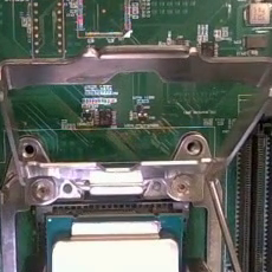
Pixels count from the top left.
### What is the Euclidean distance between the thin metal rod at <228, 240> and the cpu cover at <141, 69>, in cm? No need to be exact.
The cpu cover at <141, 69> lies at a distance from the thin metal rod at <228, 240> of about 8 cm.

### what is distance between the spot at <187, 153> and the spot at <250, 45>
[cm] No need to be exact.
In the real scene, the spot at <187, 153> and the spot at <250, 45> are separated by 4 cm, point to point.

### Tell me if the cpu cover at <141, 69> is beyond 7 cm from the camera.
Yes.

### What's the distance from my viewpoint to the spot at <206, 218>, in cm? No need to be exact.
From where the picture was taken, the spot at <206, 218> is about 16 cm away.

### Please tell me the depth of the thin metal rod at <228, 240> as seen from the camera. [cm] No need to be exact.
The depth of the thin metal rod at <228, 240> is 15 cm.

### What distance is there between the spot at <26, 28> and the spot at <128, 137>, in cm? No need to be exact.
The Euclidean distance from the spot at <26, 28> to the spot at <128, 137> measures 5 cm.

